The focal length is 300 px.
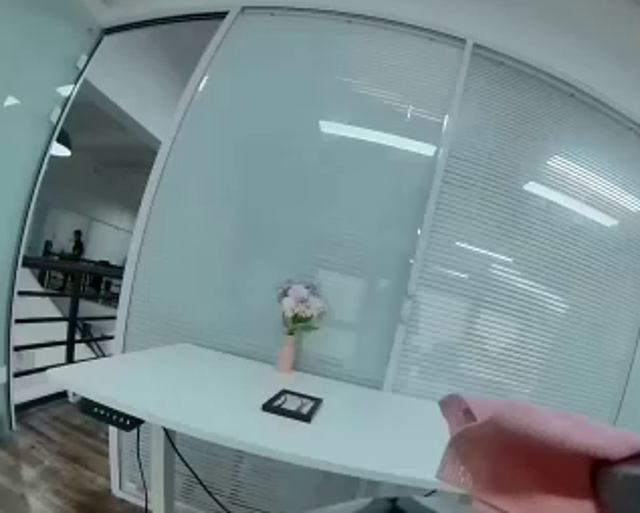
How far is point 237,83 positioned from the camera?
1.346m

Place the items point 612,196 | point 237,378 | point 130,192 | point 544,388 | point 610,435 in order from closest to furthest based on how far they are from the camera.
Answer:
point 610,435 → point 237,378 → point 544,388 → point 612,196 → point 130,192

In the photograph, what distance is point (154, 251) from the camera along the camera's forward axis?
4.087 ft

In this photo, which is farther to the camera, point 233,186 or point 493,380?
point 233,186

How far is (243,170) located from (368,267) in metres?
0.626

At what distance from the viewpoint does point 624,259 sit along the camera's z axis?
96.2 centimetres

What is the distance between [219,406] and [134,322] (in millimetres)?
854

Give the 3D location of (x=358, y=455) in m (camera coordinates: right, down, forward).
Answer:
(0.057, 0.341, 0.449)

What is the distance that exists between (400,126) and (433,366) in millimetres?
945

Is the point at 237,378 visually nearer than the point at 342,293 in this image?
Yes

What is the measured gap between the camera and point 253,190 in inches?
48.19

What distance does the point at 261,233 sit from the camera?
1.185 metres

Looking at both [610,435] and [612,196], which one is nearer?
[610,435]

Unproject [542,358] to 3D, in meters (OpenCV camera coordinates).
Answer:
(0.857, 0.360, 0.935)

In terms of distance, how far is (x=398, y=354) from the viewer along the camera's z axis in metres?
1.014

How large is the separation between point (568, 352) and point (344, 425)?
39.24 inches

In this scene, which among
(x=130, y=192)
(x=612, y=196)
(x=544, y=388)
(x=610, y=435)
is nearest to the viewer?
(x=610, y=435)

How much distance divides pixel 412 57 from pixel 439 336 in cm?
120.1

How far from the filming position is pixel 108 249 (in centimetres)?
317.7

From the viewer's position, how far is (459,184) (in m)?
1.120

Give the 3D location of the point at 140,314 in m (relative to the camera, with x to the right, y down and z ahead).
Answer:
(-0.752, 0.204, 1.207)

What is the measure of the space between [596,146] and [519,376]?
1.142 meters

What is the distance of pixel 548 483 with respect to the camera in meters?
0.095
